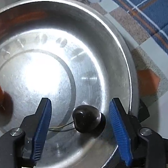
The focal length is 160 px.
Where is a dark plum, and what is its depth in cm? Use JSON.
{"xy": [86, 118], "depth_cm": 13.5}
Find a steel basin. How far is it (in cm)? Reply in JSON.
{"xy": [128, 64], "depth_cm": 13.5}
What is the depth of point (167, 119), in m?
0.14
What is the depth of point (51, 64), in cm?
18.4
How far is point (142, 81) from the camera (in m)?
0.16
